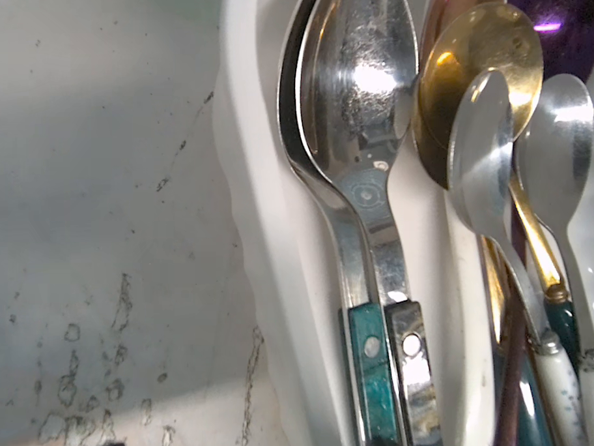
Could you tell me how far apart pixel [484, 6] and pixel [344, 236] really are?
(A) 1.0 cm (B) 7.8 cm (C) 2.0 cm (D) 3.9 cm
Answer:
(B) 7.8 cm
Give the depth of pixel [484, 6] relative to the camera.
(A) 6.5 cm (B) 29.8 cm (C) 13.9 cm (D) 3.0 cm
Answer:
(C) 13.9 cm
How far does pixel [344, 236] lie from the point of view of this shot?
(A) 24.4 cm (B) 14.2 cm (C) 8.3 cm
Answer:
(B) 14.2 cm
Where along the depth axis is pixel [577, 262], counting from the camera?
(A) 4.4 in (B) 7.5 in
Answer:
(B) 7.5 in
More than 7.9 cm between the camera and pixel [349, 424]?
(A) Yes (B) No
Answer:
(A) Yes
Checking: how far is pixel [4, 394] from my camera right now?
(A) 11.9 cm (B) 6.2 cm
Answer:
(A) 11.9 cm
